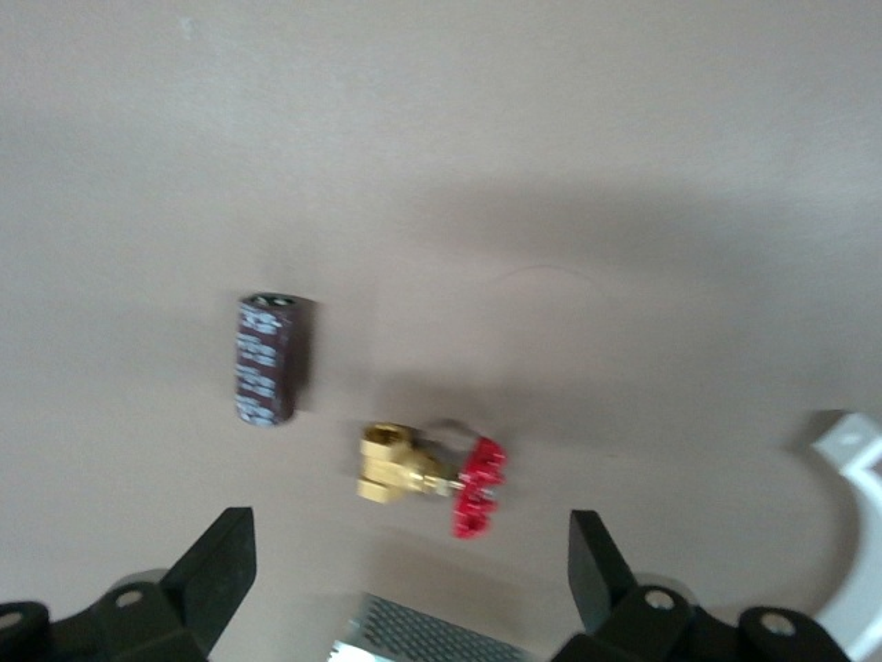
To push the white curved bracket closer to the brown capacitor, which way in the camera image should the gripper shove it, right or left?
left
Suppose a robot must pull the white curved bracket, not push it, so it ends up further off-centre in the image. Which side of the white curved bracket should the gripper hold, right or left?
right
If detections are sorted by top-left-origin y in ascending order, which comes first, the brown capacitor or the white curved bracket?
the brown capacitor
